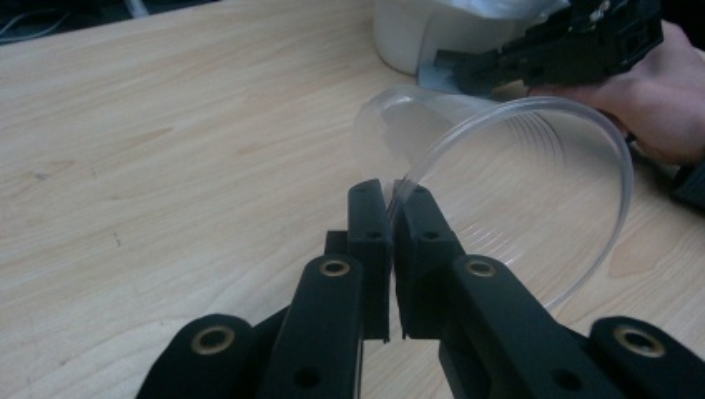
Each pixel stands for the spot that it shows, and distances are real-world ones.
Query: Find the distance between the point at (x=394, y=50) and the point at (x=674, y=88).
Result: It's about 21.5 cm.
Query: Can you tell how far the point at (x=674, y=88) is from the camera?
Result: 23.3 cm.
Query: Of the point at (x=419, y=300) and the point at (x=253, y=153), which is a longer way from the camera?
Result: The point at (x=253, y=153) is further.
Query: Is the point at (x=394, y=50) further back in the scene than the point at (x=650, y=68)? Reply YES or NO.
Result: YES
